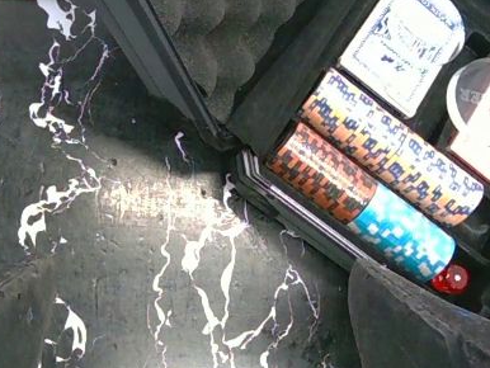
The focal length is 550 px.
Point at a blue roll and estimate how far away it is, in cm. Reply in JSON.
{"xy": [413, 243], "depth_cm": 35.7}
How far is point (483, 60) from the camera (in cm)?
39.3
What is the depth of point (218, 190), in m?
0.382
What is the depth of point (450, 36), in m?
0.396
